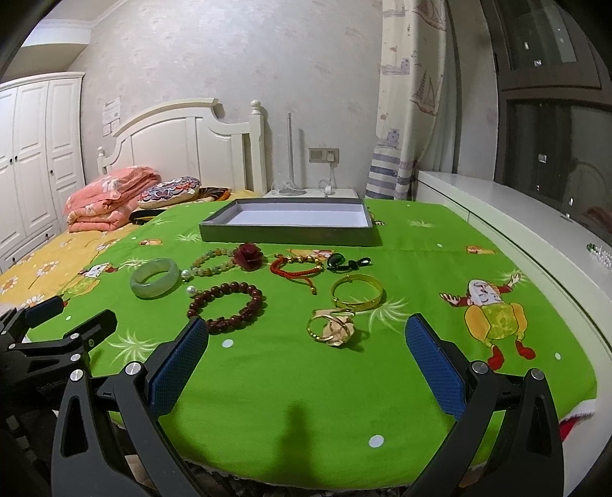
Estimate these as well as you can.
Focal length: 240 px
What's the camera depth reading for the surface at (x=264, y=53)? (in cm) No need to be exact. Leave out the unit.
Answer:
102
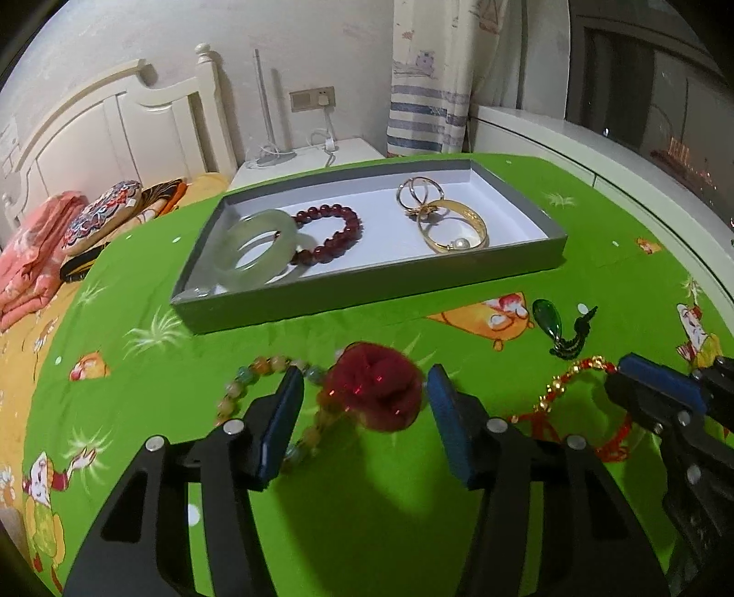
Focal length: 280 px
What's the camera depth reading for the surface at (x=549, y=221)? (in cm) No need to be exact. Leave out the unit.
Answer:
19
